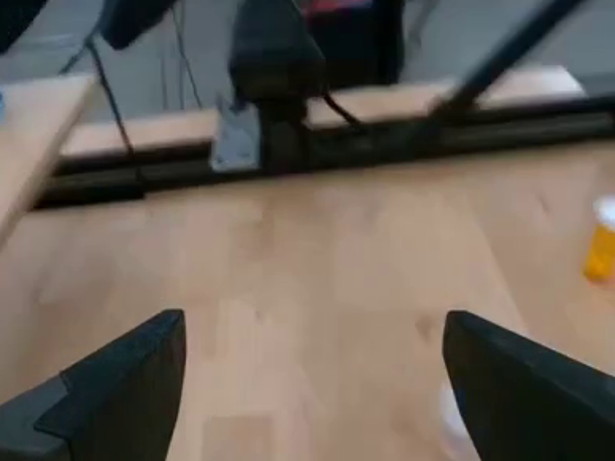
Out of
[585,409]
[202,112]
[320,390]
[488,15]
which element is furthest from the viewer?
[488,15]

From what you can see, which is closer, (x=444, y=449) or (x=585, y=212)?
(x=444, y=449)

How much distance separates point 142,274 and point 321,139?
24.5cm

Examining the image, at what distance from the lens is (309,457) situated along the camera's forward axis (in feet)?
1.06

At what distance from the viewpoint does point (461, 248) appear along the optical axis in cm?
45.6

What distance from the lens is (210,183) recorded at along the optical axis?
0.57 metres

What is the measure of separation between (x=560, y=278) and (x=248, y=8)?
0.36 metres

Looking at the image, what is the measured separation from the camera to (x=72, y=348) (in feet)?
1.34

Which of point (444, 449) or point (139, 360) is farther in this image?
point (444, 449)

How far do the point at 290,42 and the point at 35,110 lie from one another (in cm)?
23.2

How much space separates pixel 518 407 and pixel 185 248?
0.44 meters

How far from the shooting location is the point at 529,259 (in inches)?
17.25

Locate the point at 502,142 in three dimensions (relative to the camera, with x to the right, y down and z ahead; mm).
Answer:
(201, -91, 554)

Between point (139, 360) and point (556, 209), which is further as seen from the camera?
point (556, 209)

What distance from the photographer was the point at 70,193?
565mm

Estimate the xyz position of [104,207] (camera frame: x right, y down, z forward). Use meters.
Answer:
(-0.228, -0.026, 0.561)

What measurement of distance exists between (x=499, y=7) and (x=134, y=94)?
199.6 cm

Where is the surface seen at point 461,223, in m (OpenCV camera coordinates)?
(0.139, -0.006, 0.481)

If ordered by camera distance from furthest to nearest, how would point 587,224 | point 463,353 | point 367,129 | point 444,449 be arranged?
point 367,129 > point 587,224 > point 444,449 > point 463,353

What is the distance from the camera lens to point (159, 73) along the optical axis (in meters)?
2.61

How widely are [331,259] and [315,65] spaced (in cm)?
18.8

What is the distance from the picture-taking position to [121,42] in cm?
17.1

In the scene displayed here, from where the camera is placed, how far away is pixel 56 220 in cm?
55.2
